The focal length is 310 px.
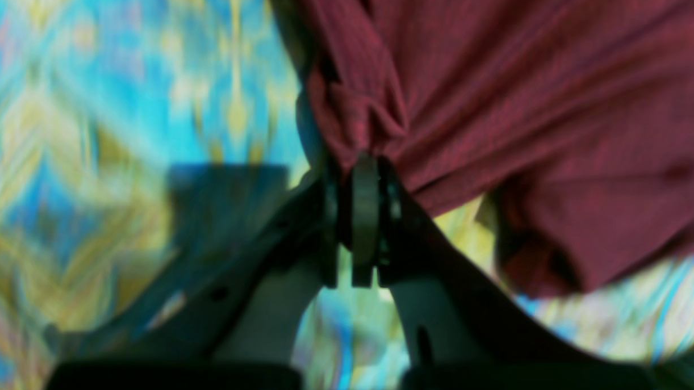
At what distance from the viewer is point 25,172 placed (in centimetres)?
10.1

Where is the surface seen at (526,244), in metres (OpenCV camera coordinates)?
(0.082, 0.023, 0.137)

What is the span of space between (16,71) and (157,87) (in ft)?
0.132

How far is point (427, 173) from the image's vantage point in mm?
114

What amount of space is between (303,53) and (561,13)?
9.7 centimetres

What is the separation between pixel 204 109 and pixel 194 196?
0.029 m

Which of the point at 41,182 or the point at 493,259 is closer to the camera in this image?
the point at 41,182

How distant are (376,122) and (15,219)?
0.404 ft

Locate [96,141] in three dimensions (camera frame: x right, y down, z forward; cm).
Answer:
(-8.0, -1.7, 10.1)

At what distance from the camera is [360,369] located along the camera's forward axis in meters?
0.127

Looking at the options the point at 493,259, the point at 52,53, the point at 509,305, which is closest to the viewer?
the point at 509,305

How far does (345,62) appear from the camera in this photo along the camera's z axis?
100 millimetres

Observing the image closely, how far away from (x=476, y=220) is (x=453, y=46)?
0.073 m

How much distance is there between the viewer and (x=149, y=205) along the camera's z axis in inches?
4.18

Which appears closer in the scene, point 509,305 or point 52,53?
point 509,305

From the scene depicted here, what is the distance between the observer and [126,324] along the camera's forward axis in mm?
113

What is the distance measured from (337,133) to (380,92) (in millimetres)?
21

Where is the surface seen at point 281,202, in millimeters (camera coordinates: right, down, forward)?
(-23, 3, 111)

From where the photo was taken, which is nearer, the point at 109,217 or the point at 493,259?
the point at 109,217

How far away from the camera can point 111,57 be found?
9.8cm

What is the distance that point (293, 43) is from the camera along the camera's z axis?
0.102m

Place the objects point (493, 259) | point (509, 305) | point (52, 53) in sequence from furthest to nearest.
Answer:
point (493, 259), point (52, 53), point (509, 305)

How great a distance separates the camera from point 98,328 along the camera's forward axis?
112mm
